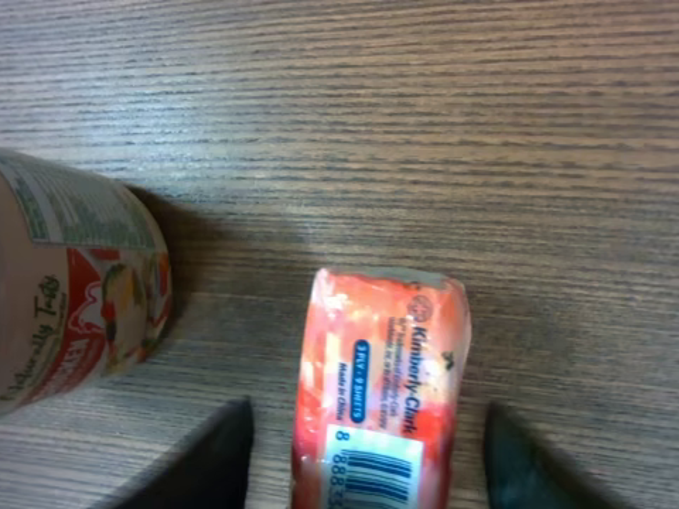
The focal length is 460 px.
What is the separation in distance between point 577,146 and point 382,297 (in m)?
0.079

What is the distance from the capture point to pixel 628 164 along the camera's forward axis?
0.375ft

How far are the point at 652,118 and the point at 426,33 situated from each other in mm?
65

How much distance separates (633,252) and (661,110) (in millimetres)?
37

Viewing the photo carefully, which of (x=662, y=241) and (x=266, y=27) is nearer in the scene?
(x=662, y=241)

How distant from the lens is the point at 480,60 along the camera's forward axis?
0.124 meters

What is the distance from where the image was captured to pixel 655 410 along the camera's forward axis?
11.1 centimetres

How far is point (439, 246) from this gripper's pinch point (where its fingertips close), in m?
0.053

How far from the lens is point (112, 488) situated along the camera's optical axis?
0.150m

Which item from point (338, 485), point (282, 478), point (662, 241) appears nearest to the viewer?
point (338, 485)

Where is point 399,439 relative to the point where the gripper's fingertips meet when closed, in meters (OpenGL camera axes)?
(0.004, 0.004, 0.020)

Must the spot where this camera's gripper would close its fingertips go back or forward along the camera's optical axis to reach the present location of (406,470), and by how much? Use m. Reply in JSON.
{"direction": "back", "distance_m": 0.020}

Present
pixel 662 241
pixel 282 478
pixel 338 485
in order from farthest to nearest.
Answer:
1. pixel 282 478
2. pixel 662 241
3. pixel 338 485

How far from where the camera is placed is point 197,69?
147 millimetres

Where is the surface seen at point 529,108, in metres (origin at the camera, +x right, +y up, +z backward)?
(0.052, 0.040, -0.121)

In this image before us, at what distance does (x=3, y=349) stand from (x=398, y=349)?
0.249 ft

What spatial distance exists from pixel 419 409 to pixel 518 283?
0.200 feet

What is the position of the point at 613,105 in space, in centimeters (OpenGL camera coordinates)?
(7.2, 3.9, -11.6)

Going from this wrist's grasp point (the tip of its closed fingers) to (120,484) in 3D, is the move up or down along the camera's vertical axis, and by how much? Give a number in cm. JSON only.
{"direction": "down", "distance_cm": 3.8}

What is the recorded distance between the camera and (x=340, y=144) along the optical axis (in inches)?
5.28

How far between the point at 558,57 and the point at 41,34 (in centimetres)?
16.8

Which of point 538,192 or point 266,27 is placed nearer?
point 538,192

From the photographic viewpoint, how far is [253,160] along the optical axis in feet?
0.462

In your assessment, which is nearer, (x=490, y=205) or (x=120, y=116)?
(x=490, y=205)

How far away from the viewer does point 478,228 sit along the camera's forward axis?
0.406 feet

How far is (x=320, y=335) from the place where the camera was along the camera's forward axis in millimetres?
78

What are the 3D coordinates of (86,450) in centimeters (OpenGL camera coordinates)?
(-8.1, -6.3, -15.3)
